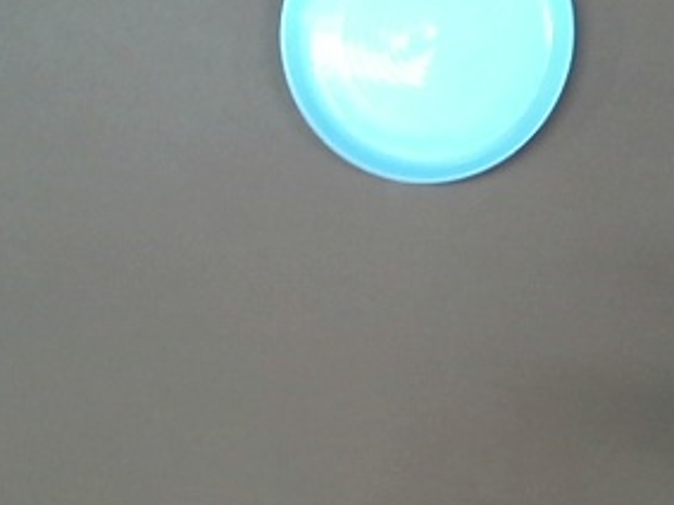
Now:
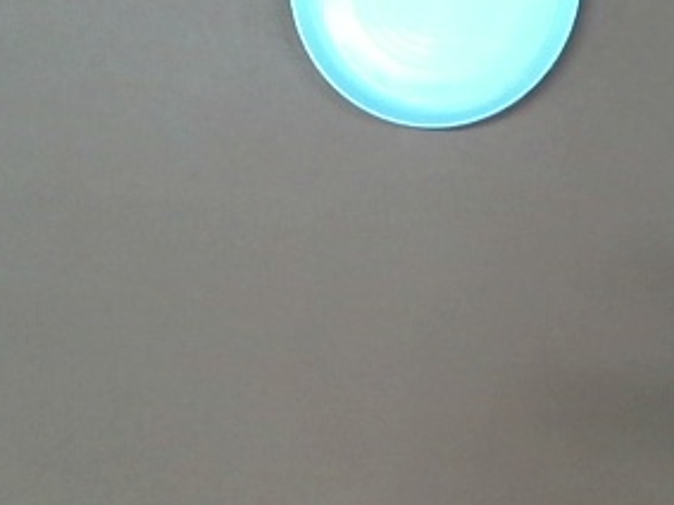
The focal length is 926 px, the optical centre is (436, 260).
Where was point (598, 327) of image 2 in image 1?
[581, 385]
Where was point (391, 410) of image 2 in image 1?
[371, 462]
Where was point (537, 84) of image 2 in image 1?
[525, 143]
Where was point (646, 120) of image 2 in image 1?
[635, 181]
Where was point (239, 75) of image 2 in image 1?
[228, 121]
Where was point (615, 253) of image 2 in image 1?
[600, 312]
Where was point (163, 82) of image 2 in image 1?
[151, 126]
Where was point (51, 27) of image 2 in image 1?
[40, 67]
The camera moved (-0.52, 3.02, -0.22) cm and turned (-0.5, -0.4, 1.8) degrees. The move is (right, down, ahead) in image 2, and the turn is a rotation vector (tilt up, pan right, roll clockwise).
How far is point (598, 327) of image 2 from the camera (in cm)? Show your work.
In image 1: (581, 385)
Lens distortion: small
With the camera's turn undone = (581, 385) rotated by (0.5, 0.4, -1.8) degrees = (591, 372)
Disparity in y = 372 - 327 = 45 px
Pixels from centre = 372 - 260 = 112 px
Depth = (focal length * move down - pixels from centre * move ahead) / disparity = (926 * 3.02 - 112 * (-0.22)) / 45 = (2796.52 - (-24.64)) / 45 = 2821.16 / 45 = 62.7 cm
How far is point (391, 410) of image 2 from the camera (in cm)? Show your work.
In image 1: (371, 462)
Lens distortion: small
With the camera's turn undone = (371, 462) rotated by (0.5, 0.4, -1.8) degrees = (384, 455)
Disparity in y = 455 - 410 = 45 px
Pixels from centre = 455 - 260 = 195 px
Depth = (focal length * move down - pixels from centre * move ahead) / disparity = (926 * 3.02 - 195 * (-0.22)) / 45 = (2796.52 - (-42.9)) / 45 = 2839.42 / 45 = 63.1 cm
